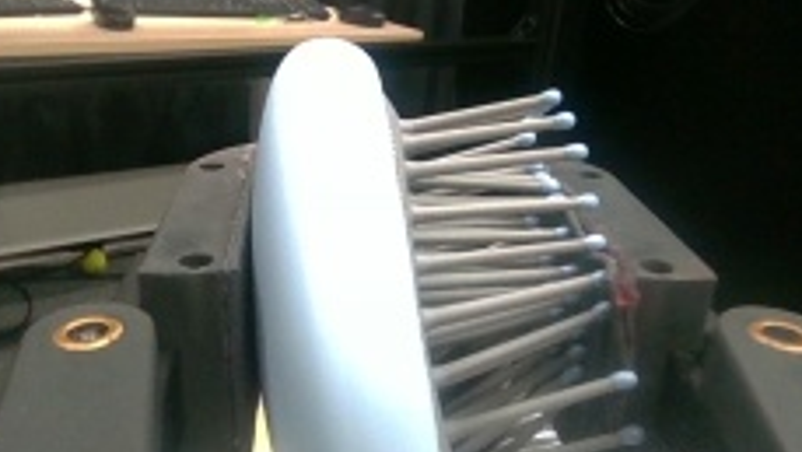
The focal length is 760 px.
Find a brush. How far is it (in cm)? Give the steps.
Pixel: (453, 324)
Edges: (265, 374), (615, 350)
Apparent size = sqrt((615 - 265)**2 + (374 - 350)**2) = 351 px
Real size ~ 4.2 cm
Depth = focal length * real size / apparent size = 760 * 4.2 / 351 = 9.1 cm
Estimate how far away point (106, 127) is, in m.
1.666
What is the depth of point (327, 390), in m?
0.078
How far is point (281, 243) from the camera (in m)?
0.086
